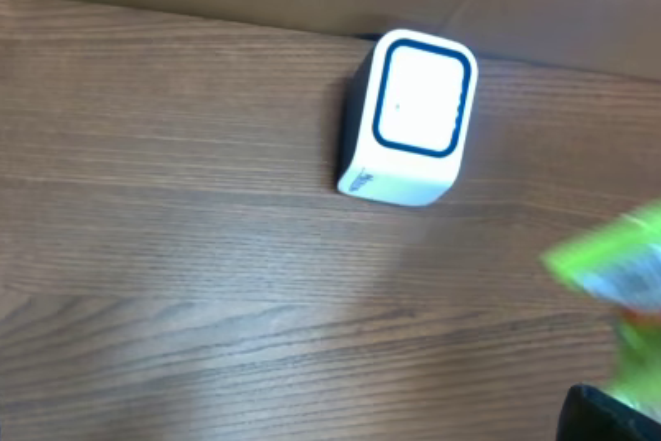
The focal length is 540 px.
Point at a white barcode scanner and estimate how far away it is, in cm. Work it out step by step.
Location: (408, 102)
Opposite edges: (389, 201), (423, 33)
Size in pixels = sqrt((423 - 389)^2 + (201 - 33)^2) = 171 px
Actual size: about 13.7 cm
Distance from the camera = focal length * actual size / size in pixels = 540 * 13.7 / 171 = 43.3 cm
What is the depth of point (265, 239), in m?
0.445
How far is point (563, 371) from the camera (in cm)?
47.3
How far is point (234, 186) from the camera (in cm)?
45.0
